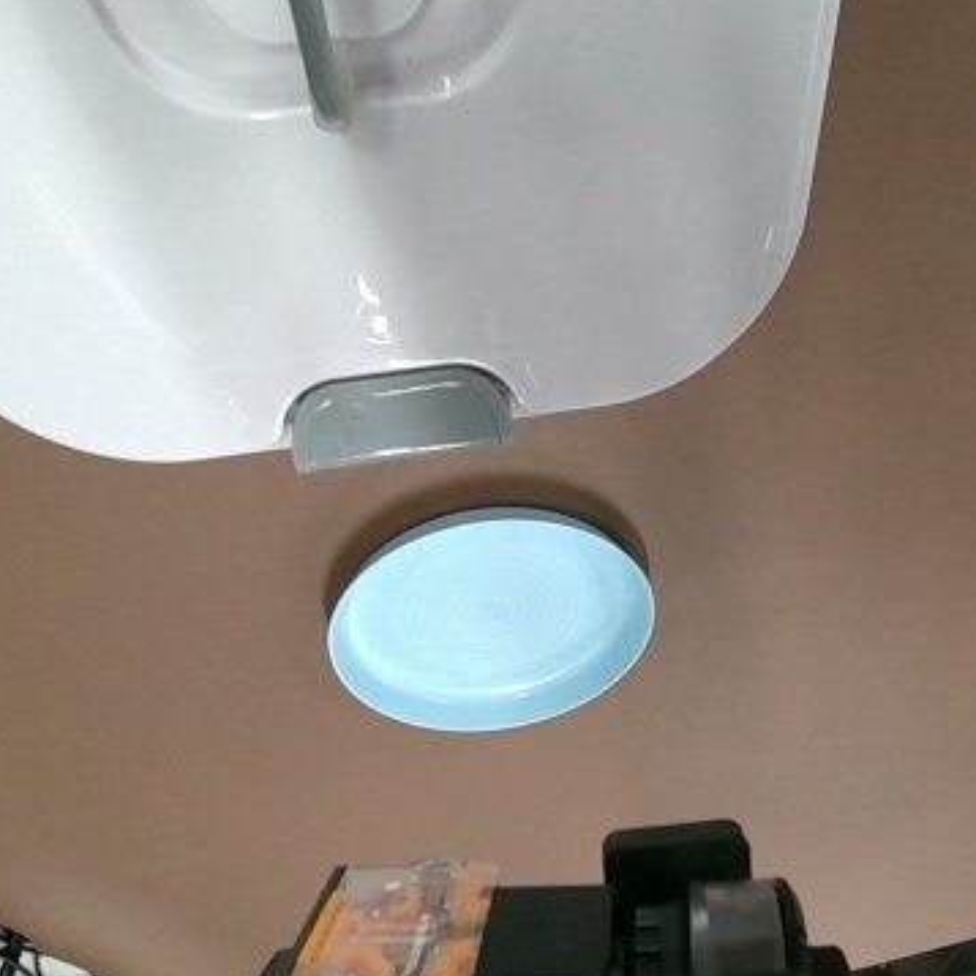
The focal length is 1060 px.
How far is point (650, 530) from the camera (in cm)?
59.0
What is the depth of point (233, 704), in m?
0.63
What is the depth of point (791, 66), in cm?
25.4
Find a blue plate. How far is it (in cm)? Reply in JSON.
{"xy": [492, 617], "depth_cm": 61.6}
